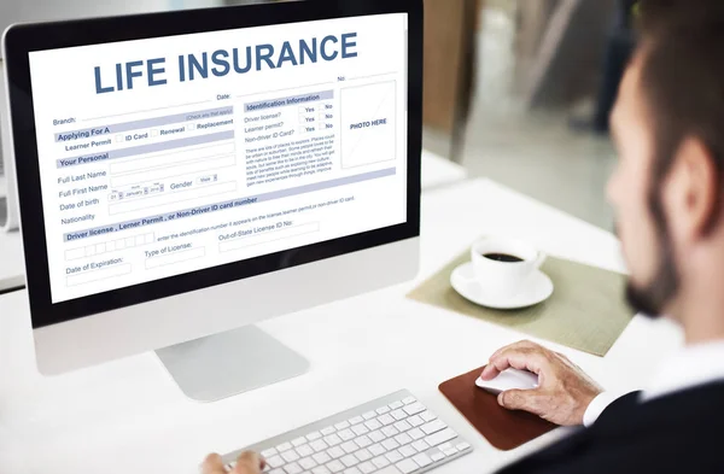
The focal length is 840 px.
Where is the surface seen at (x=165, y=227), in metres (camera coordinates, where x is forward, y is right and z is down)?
(1.04, -0.24, -0.01)

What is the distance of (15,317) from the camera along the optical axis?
4.34 feet

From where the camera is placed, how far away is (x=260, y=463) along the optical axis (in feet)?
3.17

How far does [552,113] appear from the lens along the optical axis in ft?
14.8

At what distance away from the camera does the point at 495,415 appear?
3.59ft

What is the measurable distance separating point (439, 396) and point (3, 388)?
60cm

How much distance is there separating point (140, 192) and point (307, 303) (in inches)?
11.8

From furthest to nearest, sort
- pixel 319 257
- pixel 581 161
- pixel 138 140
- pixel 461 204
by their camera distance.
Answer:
pixel 581 161
pixel 461 204
pixel 319 257
pixel 138 140

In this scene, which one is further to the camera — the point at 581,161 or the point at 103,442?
the point at 581,161

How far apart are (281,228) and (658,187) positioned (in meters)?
0.56

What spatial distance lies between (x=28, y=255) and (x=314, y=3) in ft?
1.54

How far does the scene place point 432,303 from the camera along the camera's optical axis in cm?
137

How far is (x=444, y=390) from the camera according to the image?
1.14 meters

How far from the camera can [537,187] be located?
391cm

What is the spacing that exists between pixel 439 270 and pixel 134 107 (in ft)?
2.21

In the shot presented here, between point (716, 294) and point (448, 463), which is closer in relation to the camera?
point (716, 294)

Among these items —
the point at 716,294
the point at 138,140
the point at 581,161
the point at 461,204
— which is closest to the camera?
the point at 716,294

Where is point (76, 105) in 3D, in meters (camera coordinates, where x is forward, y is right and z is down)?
(0.95, -0.32, -0.15)

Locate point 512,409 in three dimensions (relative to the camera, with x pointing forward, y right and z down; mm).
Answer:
(1105, 199, 228)

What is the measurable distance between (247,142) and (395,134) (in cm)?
23

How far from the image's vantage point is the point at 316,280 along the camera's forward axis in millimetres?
1183

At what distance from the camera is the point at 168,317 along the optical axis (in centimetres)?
107

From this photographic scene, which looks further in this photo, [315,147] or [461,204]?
[461,204]
